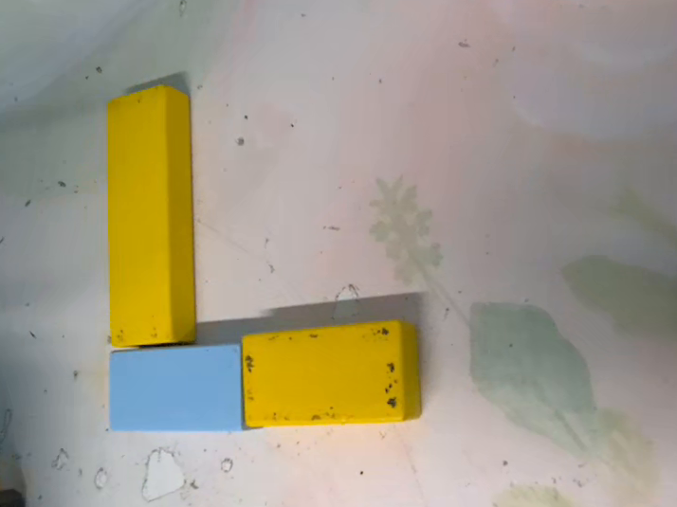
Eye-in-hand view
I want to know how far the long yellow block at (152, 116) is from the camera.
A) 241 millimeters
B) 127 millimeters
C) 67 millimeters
A)
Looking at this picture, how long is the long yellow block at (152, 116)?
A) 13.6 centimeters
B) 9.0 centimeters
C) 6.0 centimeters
B)
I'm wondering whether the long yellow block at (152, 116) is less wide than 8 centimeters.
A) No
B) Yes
B)
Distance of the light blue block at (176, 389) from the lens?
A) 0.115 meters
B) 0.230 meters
B)
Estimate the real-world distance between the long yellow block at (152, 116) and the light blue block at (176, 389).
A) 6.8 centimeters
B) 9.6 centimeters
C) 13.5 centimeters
B)
